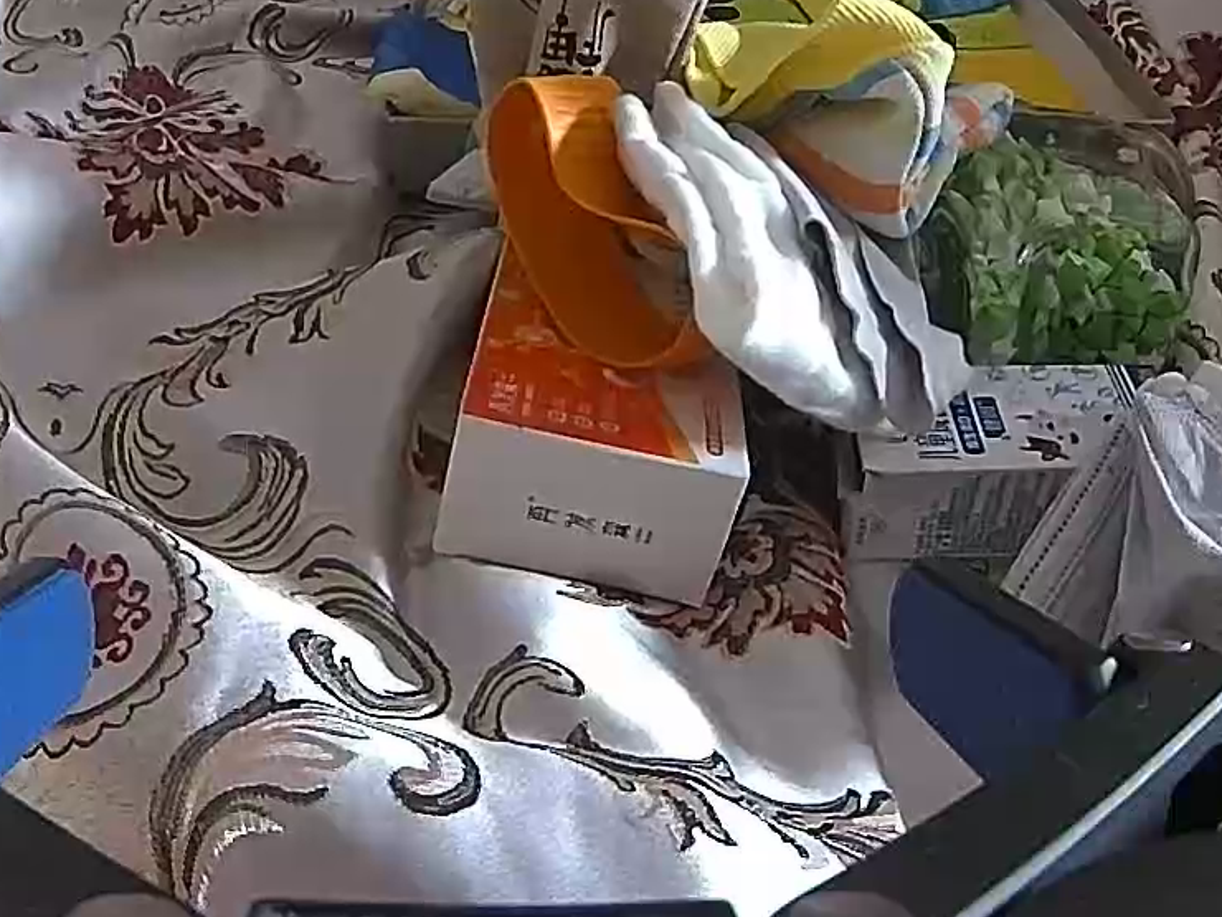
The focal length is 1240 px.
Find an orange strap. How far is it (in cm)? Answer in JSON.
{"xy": [557, 209], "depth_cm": 36.7}
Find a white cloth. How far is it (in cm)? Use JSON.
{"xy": [750, 220], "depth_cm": 32.1}
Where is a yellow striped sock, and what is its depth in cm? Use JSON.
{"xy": [856, 90], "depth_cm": 36.7}
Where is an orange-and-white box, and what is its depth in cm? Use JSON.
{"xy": [595, 456], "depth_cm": 32.0}
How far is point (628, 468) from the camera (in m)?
0.320
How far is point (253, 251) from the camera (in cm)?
45.6
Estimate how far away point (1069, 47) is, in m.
0.629
